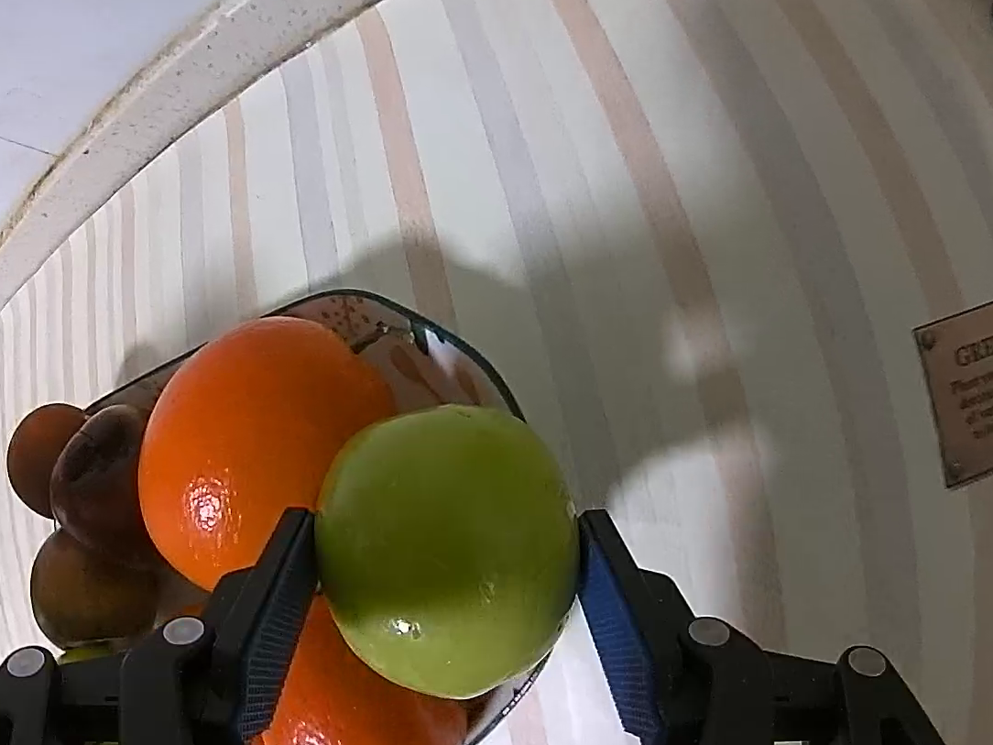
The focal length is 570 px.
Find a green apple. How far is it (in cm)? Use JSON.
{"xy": [445, 524], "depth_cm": 9.2}
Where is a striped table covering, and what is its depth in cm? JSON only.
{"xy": [684, 148], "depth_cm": 15.8}
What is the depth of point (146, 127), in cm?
25.6
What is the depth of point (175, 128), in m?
0.266
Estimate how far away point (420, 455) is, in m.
0.098
